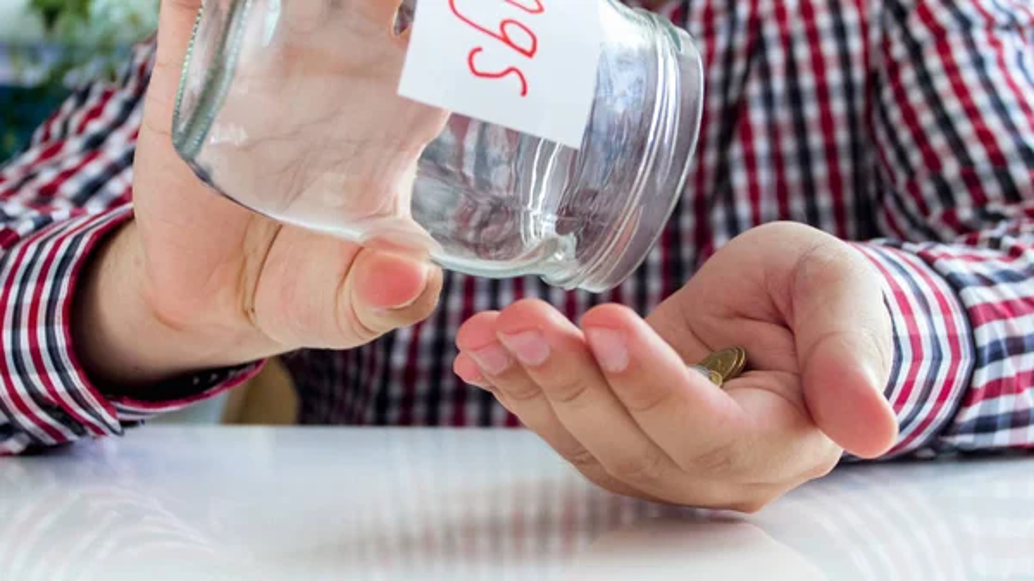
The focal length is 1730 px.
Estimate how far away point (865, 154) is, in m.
0.80
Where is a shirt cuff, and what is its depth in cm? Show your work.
Position in the image: (922, 349)
Edge pixels: (910, 254), (934, 454)
Apparent span = sqrt((934 - 910)**2 + (454 - 254)**2) = 201 px
Physical span ~ 6.8 cm
Distance from the camera = focal length * physical span / apparent span = 1730 * 6.8 / 201 = 58.5 cm
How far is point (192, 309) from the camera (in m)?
0.57
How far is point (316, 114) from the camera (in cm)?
45.7
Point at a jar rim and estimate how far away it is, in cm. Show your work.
Position in the image: (647, 187)
Edge pixels: (605, 290), (691, 38)
Apparent span = sqrt((691 - 605)**2 + (290 - 38)**2) = 266 px
Physical span ~ 8.0 cm
Distance from the camera = focal length * physical span / apparent span = 1730 * 8.0 / 266 = 52.0 cm
